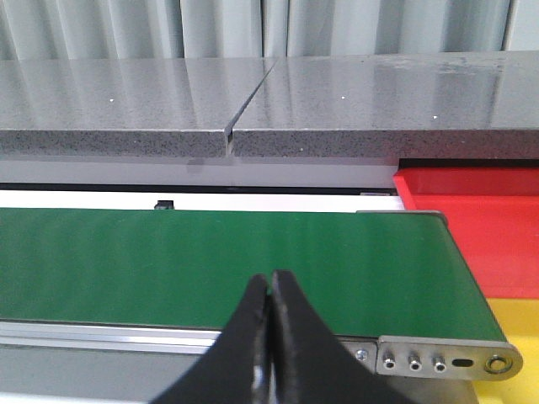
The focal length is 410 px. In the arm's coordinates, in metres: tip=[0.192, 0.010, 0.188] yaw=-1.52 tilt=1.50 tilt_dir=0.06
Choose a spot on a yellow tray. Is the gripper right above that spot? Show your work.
Yellow tray: pixel (517, 316)
Going straight down, the gripper lands: below the image
Offset right in the image ~ 0.184 m
Offset up in the image ~ 0.169 m
Image right, in the arm's axes = (cos(yaw), sin(yaw)) = (cos(-1.52), sin(-1.52)) = (0.051, -0.999)
Image up, in the arm's axes = (-sin(yaw), cos(yaw)) = (0.999, 0.051)
Move = offset right * image right + offset up * image up = 0.184 * (0.051, -0.999) + 0.169 * (0.999, 0.051) = (0.178, -0.175) m
New position = tip + move = (0.192, 0.010) + (0.178, -0.175) = (0.370, -0.165) m
Distance to move = sqrt(0.178**2 + (-0.175)**2) = 0.250 m
Lined up (within 0.02 m)? 0.250 >= 0.02, so no
